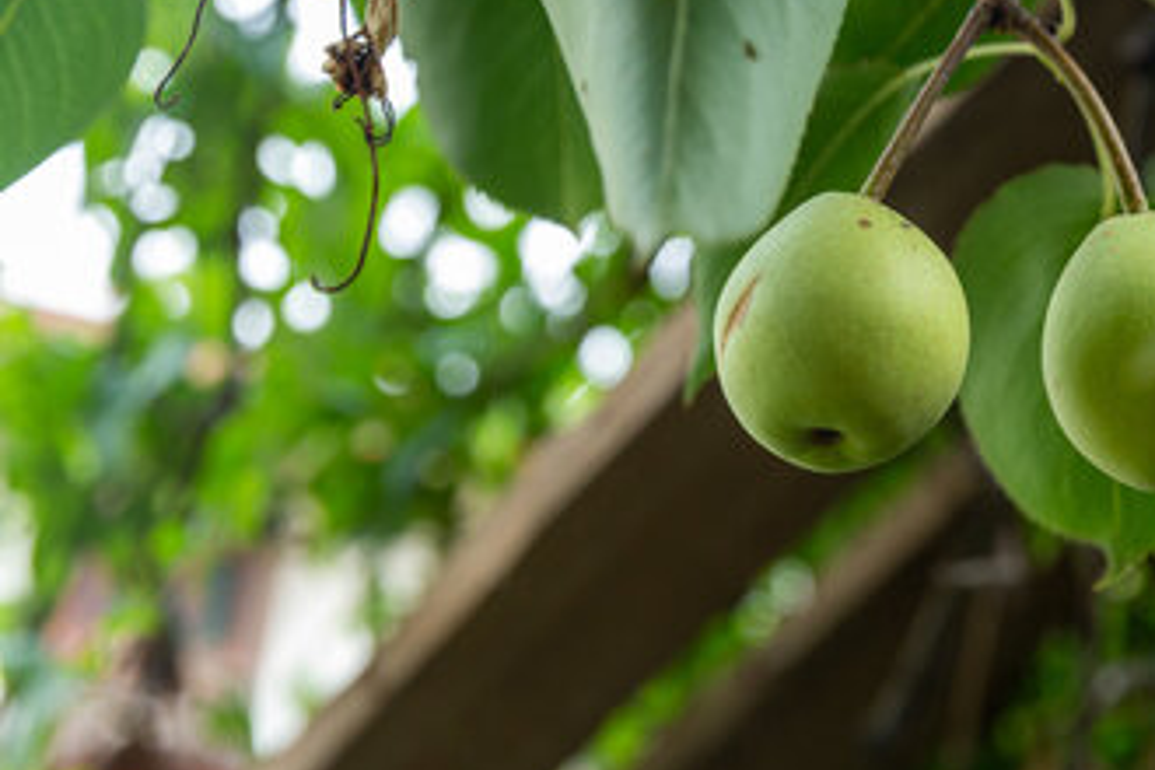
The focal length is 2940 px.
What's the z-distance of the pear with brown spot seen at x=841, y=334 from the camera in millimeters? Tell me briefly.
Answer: 366 mm or so.
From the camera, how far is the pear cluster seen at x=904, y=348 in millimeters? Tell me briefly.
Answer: Roughly 369 mm.
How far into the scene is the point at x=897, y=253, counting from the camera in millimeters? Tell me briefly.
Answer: It's about 371 mm away.
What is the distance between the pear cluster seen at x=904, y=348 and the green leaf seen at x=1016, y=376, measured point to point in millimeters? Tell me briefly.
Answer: About 66 mm apart.
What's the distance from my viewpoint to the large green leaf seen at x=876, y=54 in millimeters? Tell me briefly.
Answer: That's 456 mm.
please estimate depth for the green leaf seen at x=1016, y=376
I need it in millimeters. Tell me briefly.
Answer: Approximately 433 mm.
